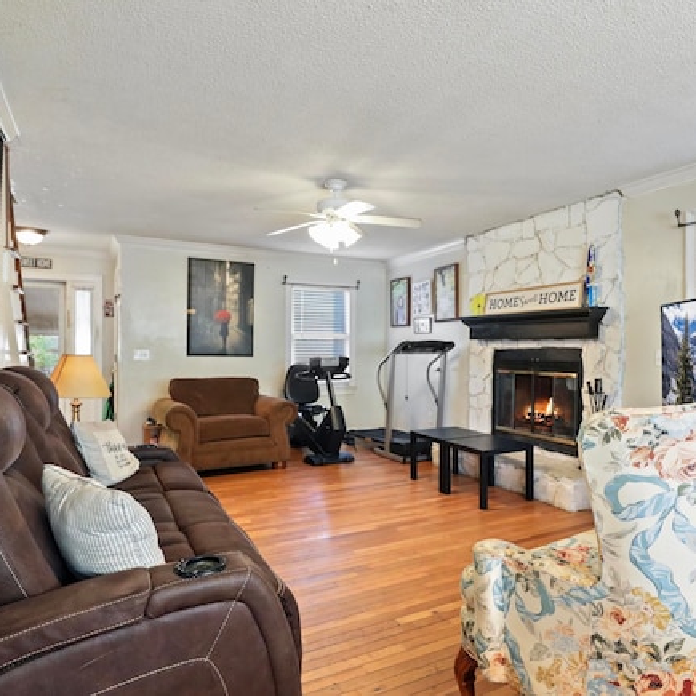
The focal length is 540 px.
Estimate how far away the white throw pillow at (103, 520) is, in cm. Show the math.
Edges: (44, 466), (164, 563)
Real size ≈ 39.3 cm
Apparent size = sqrt((164 - 44)^2 + (563 - 466)^2) = 154 px
Distance from the camera = focal length * real size / apparent size = 540 * 39.3 / 154 = 137.8 cm
